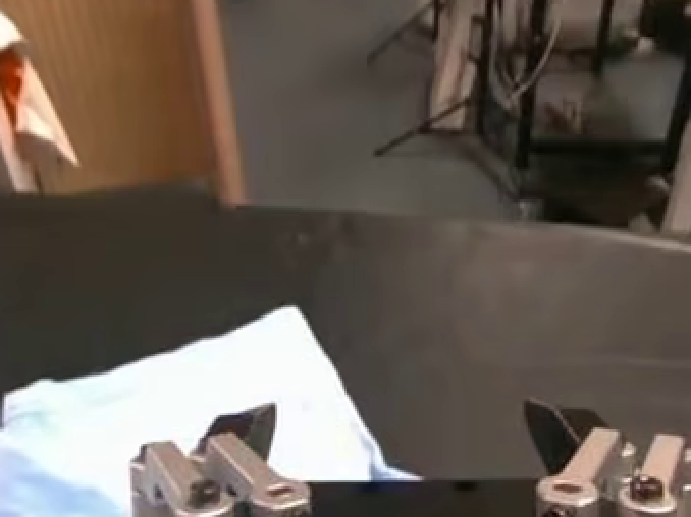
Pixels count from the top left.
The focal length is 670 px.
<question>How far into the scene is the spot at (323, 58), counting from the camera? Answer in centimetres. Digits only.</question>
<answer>332.4</answer>
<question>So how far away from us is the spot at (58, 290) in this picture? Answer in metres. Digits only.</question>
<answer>0.443</answer>
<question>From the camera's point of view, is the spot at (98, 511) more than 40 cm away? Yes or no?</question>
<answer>no</answer>
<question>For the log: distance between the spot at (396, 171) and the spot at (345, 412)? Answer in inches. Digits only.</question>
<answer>79.2</answer>
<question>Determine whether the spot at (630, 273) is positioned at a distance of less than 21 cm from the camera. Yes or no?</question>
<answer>no</answer>
